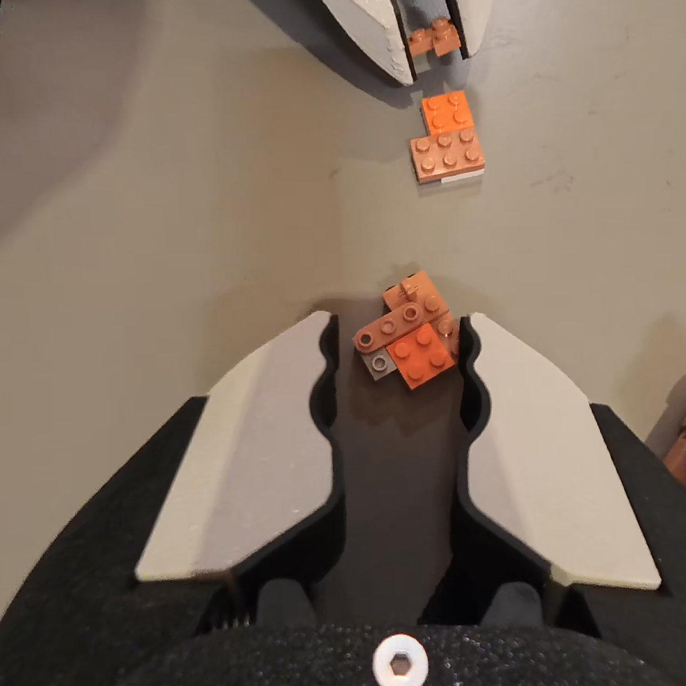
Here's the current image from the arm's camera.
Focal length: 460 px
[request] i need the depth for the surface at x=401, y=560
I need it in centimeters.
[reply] around 13.6cm
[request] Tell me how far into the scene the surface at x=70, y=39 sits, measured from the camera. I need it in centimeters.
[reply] around 21.0cm
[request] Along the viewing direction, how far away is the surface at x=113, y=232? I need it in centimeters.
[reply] around 18.3cm
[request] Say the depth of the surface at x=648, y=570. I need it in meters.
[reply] around 0.058m
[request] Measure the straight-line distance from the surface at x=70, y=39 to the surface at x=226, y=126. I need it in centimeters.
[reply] around 8.4cm
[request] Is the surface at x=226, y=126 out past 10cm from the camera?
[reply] yep
